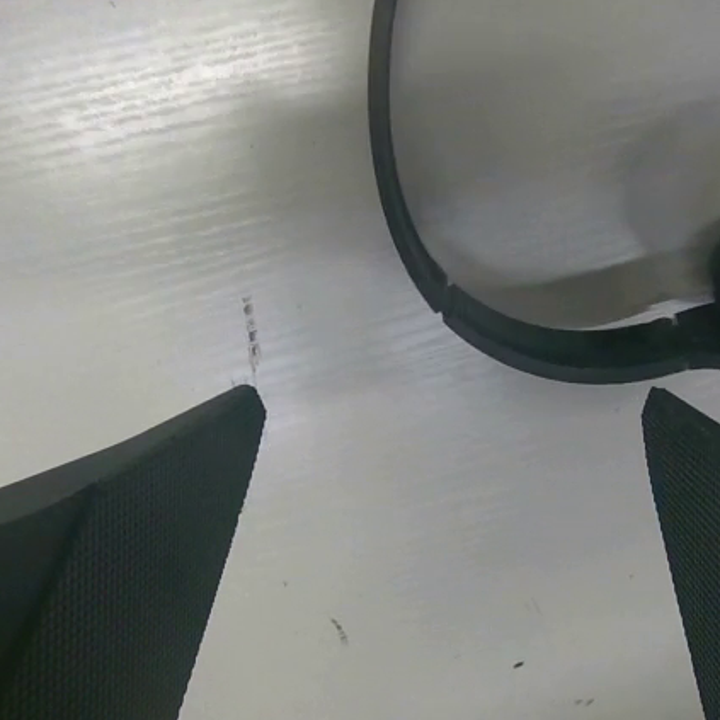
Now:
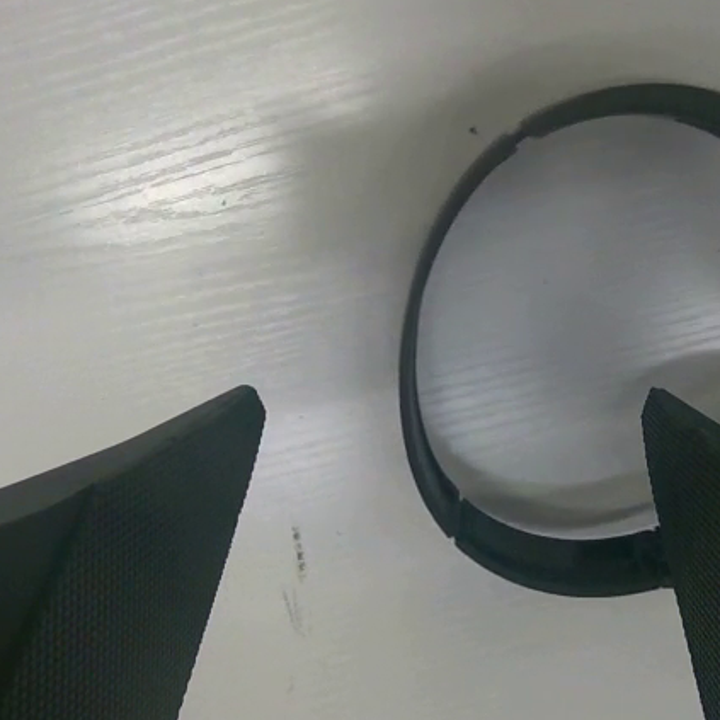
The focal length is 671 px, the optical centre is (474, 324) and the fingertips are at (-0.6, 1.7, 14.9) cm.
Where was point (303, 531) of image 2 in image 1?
[256, 303]
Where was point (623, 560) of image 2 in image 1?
[639, 345]
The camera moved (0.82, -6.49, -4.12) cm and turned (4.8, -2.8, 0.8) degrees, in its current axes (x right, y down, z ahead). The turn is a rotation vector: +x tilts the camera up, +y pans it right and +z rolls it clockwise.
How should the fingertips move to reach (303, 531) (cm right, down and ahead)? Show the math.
Match in image 1: (256, 303)
Lens distortion: small
Corrected for the turn = (256, 303) rotated by (-4.8, 2.8, -0.8) degrees = (292, 362)
Shift in y = 362 - 531 = -169 px
Pixels from centre = 362 - 324 = 38 px
Depth = (focal length * move down - pixels from centre * move ahead) / shift = (671 * (-6.49) - 38 * (-4.12)) / (-169) = (-4354.79 - (-156.56)) / (-169) = -4198.23 / (-169) = 24.8 cm
Right of the camera = (x - centre x) * depth / focal length = (303 - 474) * 24.8 / 671 = -6.3 cm
Down from the camera = (y - centre y) * depth / focal length = (531 - 324) * 24.8 / 671 = 7.7 cm
From the fingertips = (right, down, depth) - fingertips = (-6.3, 7.7, 24.8) - (-0.6, 1.7, 14.9) = (-5.7, 6.0, 9.9) cm
Would the fingertips close on that exact spot? no
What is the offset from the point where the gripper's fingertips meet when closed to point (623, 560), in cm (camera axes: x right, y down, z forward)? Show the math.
Match in image 1: (639, 345)
Lens distortion: small
Corrected for the turn = (639, 345) rotated by (-4.8, 2.8, -0.8) degrees = (676, 400)
Shift in y = 400 - 560 = -160 px
Pixels from centre = 400 - 324 = 76 px
Depth = (focal length * move down - pixels from centre * move ahead) / shift = (671 * (-6.49) - 76 * (-4.12)) / (-160) = (-4354.79 - (-313.12)) / (-160) = -4041.67 / (-160) = 25.3 cm
Right of the camera = (x - centre x) * depth / focal length = (623 - 474) * 25.3 / 671 = 5.6 cm
Down from the camera = (y - centre y) * depth / focal length = (560 - 324) * 25.3 / 671 = 8.9 cm
From the fingertips = (right, down, depth) - fingertips = (5.6, 8.9, 25.3) - (-0.6, 1.7, 14.9) = (6.2, 7.2, 10.4) cm
Would the fingertips close on that exact spot? no
